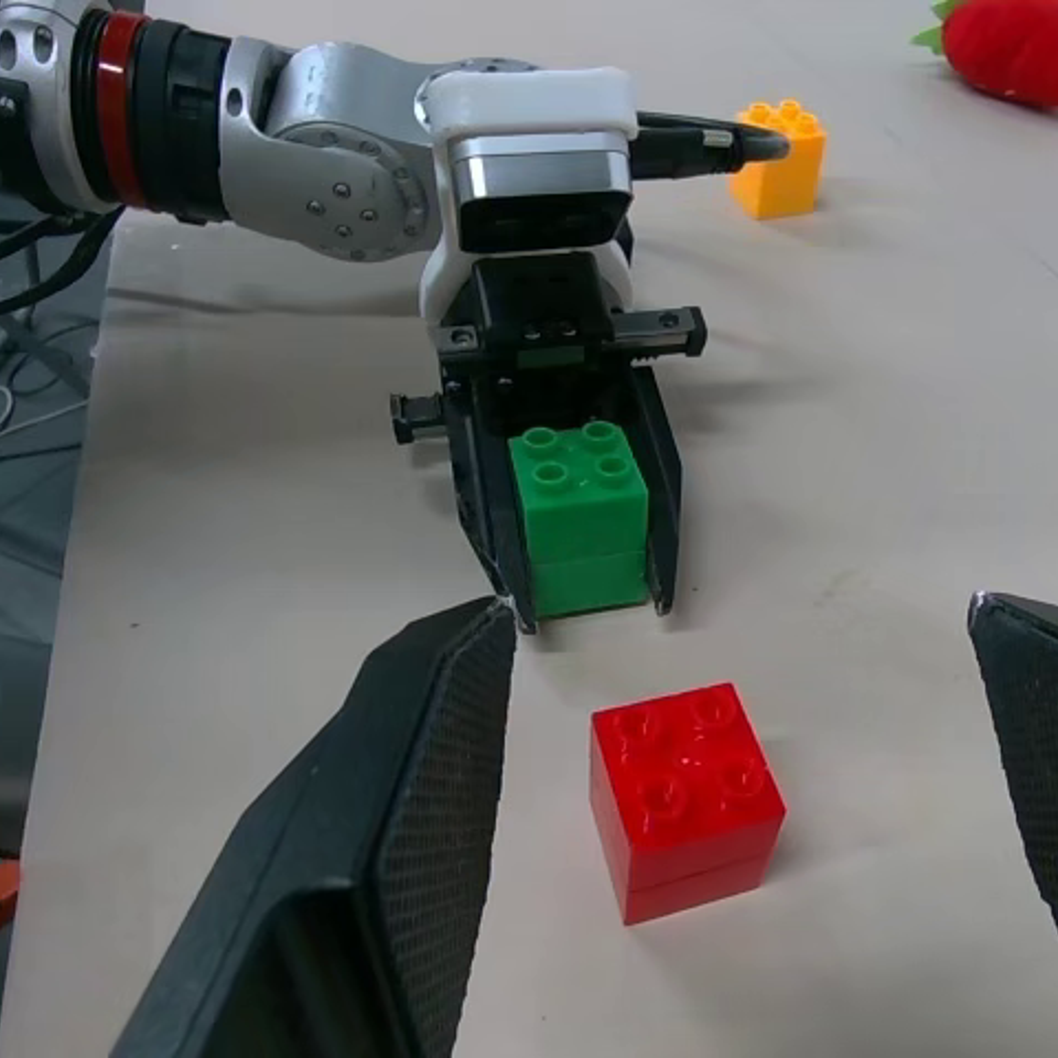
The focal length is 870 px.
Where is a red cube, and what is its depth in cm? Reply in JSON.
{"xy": [686, 796], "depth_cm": 17.1}
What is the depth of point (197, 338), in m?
0.30
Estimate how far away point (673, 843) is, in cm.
16.6
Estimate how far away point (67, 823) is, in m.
0.19
